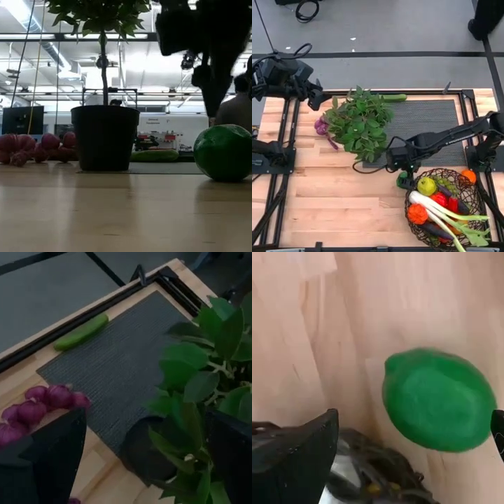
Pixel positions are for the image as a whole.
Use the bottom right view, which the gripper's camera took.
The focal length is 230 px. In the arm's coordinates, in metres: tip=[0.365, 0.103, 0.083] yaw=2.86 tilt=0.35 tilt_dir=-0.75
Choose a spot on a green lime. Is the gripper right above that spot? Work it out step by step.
Green lime: at (437, 400)
Going straight down, the gripper lands at: (430, 399)
Offset right in the picture ≈ 0.004 m
Offset up in the picture ≈ 0.000 m
Picture right, in the arm's axes = (cos(yaw), sin(yaw)) = (cos(2.86), sin(2.86)) = (-0.961, 0.278)
Picture up, in the arm's axes = (-sin(yaw), cos(yaw)) = (-0.278, -0.961)
Move = offset right × picture right + offset up × picture up = 0.004 × (-0.961, 0.278) + 0.000 × (-0.278, -0.961) = (-0.004, 0.001) m
Goal = tip + move = (0.365, 0.103) + (-0.004, 0.001) = (0.361, 0.104) m
Distance to move = √((-0.004)² + 0.001²) = 0.004 m
Lined up (within 0.02 m)? 0.004 < 0.02, so yes
